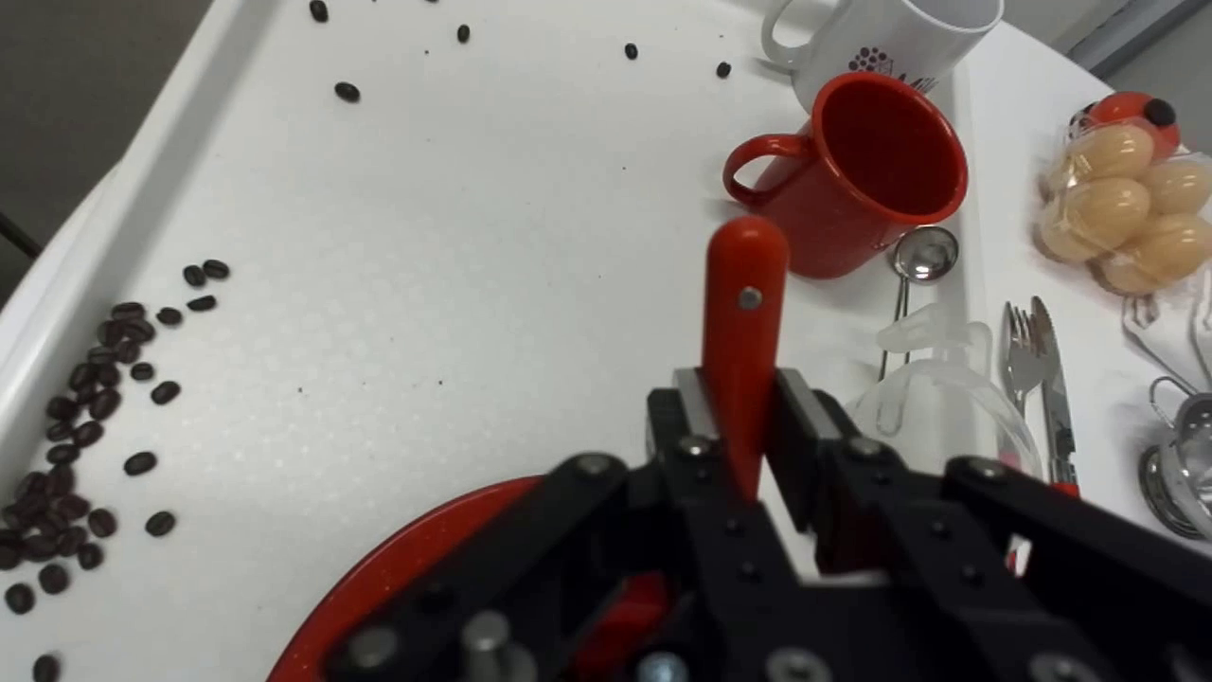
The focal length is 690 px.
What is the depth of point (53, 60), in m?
1.116
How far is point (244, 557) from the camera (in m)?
0.279
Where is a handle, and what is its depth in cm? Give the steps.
Pixel: (746, 313)
Edge pixels: (702, 352), (775, 360)
Apparent span = sqrt((775 - 702)**2 + (360 - 352)**2) = 73 px
Real span ~ 1.7 cm
Depth = focal length * real span / apparent span = 690 * 1.7 / 73 = 16.1 cm
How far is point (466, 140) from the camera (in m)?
0.376
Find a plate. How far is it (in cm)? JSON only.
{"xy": [406, 559], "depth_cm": 27.3}
